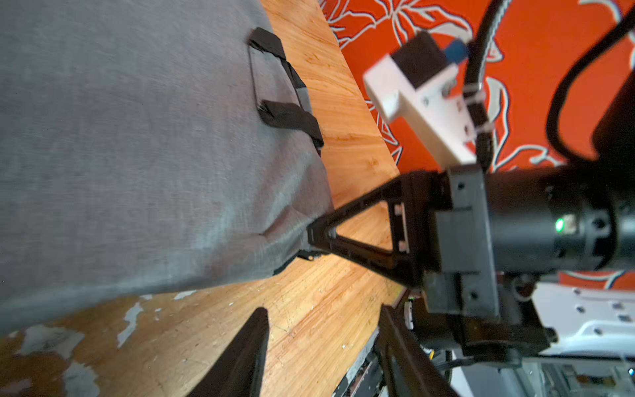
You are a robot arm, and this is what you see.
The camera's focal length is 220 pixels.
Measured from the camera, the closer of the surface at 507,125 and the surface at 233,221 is the surface at 233,221.
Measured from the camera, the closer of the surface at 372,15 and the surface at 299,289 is the surface at 299,289.
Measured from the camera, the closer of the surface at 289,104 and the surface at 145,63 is the surface at 145,63.
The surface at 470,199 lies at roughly 0.107 metres from the camera.
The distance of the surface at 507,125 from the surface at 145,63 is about 0.596 metres.
